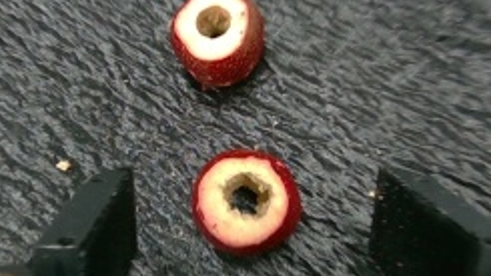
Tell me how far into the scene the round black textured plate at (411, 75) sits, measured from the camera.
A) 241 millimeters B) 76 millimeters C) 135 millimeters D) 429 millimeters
C)
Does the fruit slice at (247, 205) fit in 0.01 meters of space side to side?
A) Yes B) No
B)
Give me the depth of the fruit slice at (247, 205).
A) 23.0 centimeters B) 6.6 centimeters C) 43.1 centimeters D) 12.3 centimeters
D)
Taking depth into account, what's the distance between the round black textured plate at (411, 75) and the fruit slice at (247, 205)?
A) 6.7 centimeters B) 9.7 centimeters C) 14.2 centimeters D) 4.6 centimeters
A)
